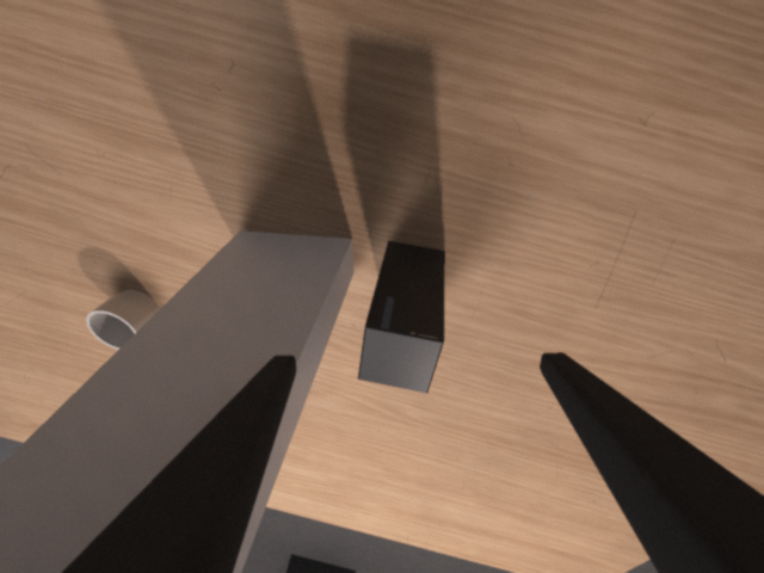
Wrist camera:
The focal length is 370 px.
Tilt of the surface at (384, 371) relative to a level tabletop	0 degrees
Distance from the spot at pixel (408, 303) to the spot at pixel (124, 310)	18 cm
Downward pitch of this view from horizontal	54 degrees
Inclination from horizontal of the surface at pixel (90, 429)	90 degrees
